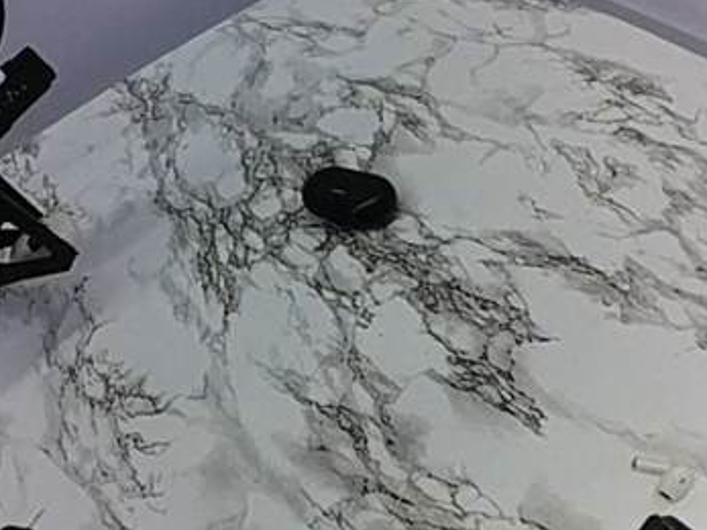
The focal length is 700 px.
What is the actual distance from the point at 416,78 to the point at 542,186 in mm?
166

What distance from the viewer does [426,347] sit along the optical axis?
0.390 meters

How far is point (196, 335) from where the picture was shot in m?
0.435

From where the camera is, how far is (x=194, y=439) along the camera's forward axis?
385 mm

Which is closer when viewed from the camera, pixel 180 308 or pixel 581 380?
pixel 581 380

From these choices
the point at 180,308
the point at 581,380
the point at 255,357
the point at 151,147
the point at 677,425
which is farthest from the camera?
the point at 151,147

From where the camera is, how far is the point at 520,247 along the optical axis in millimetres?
420

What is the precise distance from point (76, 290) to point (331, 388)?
0.727 ft

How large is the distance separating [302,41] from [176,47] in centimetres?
14.9

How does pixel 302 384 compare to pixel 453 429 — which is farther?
pixel 302 384

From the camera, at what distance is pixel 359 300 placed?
1.392 ft

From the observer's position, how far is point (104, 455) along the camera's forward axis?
391mm

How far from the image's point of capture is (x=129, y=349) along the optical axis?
0.441 m

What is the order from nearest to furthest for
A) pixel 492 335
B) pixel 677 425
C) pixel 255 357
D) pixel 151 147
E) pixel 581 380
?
pixel 677 425 < pixel 581 380 < pixel 492 335 < pixel 255 357 < pixel 151 147

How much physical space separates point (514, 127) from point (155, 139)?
306 mm

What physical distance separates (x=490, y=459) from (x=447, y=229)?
16.0cm

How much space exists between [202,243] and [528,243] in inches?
8.84

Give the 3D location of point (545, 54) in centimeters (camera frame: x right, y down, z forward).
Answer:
(15.7, -17.0, 54.0)

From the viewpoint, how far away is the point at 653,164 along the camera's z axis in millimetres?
437

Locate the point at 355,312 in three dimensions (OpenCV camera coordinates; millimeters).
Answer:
(1, 29, 419)

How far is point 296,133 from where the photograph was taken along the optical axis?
0.546 meters

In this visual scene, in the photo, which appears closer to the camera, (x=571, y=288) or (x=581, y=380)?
(x=581, y=380)

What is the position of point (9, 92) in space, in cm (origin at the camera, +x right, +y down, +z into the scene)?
(-19.3, -9.4, 35.2)
